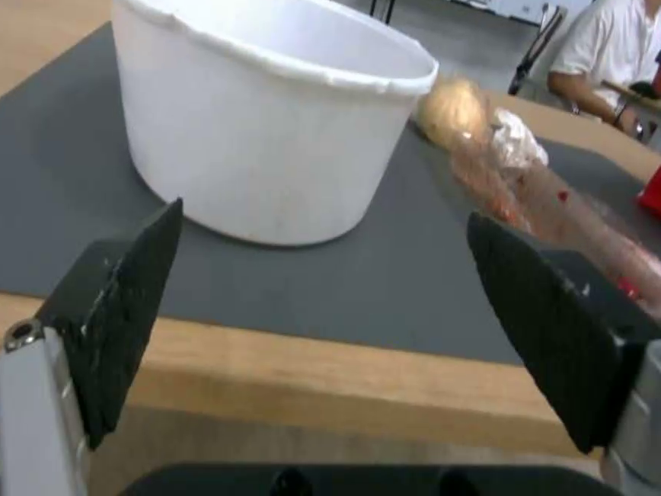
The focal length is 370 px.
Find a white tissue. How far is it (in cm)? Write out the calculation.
Pixel: (515, 144)
Endpoints: (496, 155), (530, 130)
Size in pixels = √((530 - 496)² + (155 - 130)²) = 42 px
True size ≈ 4.9 cm
Distance from the camera = focal length × true size / size in pixels = 370 × 4.9 / 42 = 43.2 cm
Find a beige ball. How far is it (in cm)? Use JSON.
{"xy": [454, 112], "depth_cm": 41.4}
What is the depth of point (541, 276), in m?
0.09
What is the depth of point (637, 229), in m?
0.40
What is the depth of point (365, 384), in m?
0.18
